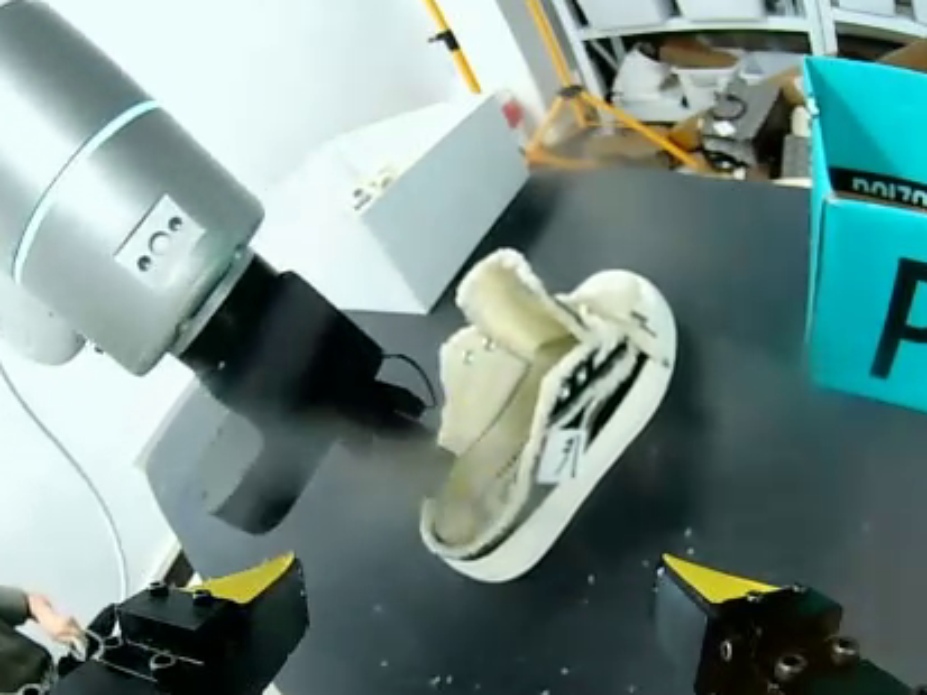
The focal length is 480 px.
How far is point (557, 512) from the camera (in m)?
0.287
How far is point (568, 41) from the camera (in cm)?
187.6
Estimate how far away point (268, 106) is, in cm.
133.4
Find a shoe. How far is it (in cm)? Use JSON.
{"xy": [553, 382], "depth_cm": 25.9}
